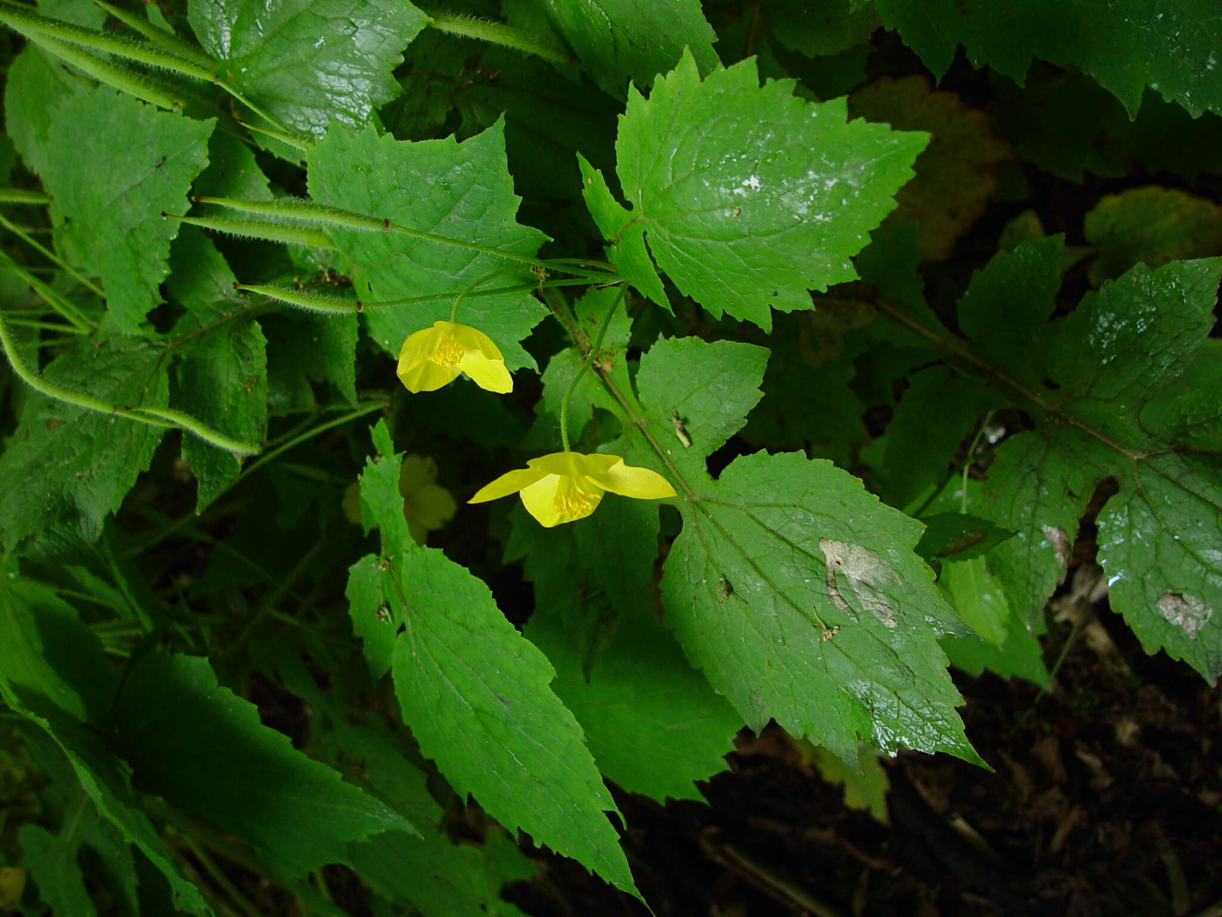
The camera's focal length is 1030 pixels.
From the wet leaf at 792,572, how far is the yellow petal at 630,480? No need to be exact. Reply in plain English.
Straight line: 31 millimeters.
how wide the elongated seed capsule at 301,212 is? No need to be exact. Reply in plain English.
Just about 4 millimeters.
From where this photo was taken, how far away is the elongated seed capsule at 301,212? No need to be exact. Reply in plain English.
It's 166 millimeters away.
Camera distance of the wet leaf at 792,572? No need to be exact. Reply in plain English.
Roughly 161 millimeters from the viewpoint.
